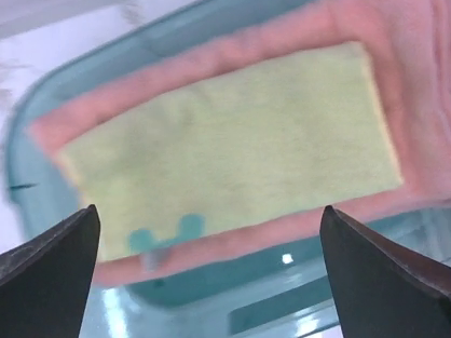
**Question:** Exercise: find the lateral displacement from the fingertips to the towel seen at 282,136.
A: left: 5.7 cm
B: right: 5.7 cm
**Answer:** B: right: 5.7 cm

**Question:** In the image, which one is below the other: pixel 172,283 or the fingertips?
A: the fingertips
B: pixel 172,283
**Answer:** B: pixel 172,283

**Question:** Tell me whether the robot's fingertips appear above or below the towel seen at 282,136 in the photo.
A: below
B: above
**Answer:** A: below

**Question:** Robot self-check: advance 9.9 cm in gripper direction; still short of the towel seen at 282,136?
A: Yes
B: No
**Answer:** A: Yes

